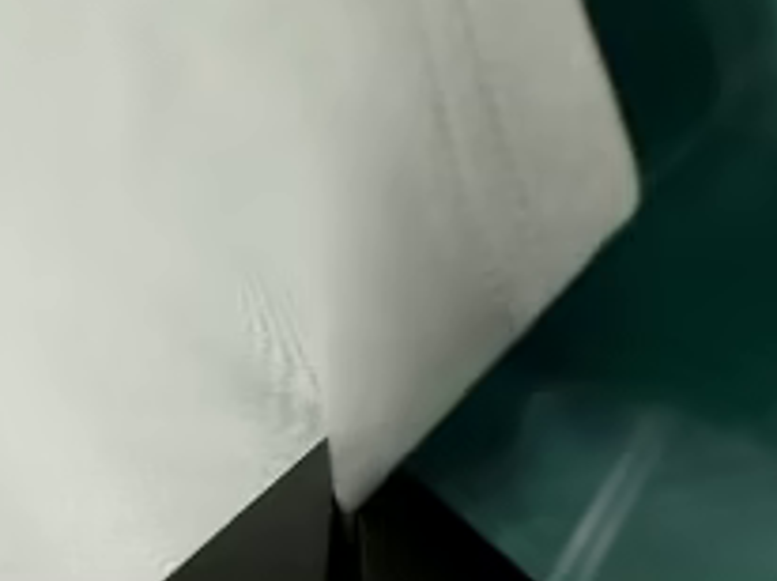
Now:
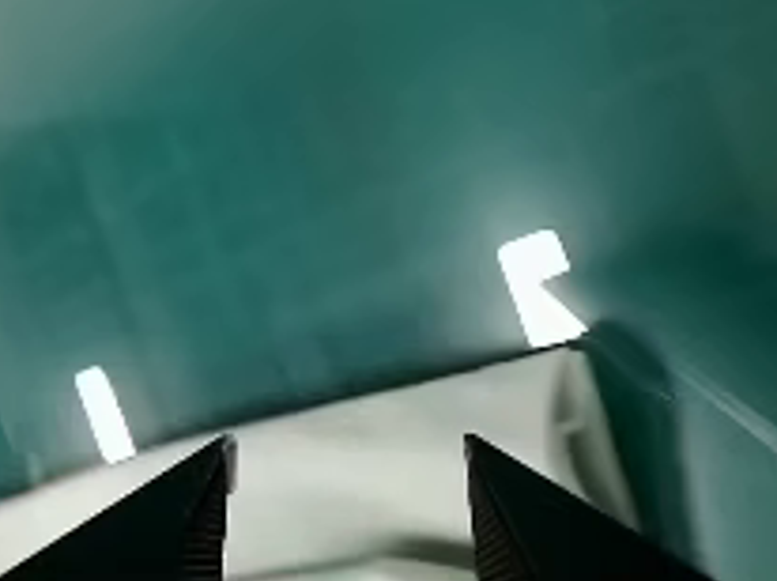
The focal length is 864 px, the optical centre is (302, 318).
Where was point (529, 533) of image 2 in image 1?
on the gripper
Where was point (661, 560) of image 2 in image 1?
on the gripper
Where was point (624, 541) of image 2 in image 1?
on the gripper
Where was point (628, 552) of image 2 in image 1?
on the gripper
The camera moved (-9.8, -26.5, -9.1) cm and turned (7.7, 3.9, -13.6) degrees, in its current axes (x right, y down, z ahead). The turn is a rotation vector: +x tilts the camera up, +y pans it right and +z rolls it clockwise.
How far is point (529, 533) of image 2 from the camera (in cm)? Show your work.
In image 1: it moves with the camera, so can't triangulate
Depth ≈ 14.6 cm
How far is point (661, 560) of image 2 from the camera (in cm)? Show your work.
In image 1: it moves with the camera, so can't triangulate
Depth ≈ 13.3 cm
